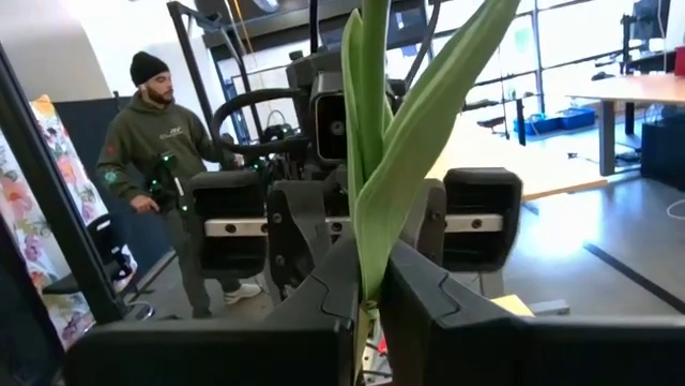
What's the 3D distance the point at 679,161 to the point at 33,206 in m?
4.58
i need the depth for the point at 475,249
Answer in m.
0.20
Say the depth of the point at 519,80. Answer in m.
4.51
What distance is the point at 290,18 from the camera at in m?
4.51
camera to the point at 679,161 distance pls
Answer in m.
2.62
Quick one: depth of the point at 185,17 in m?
1.72
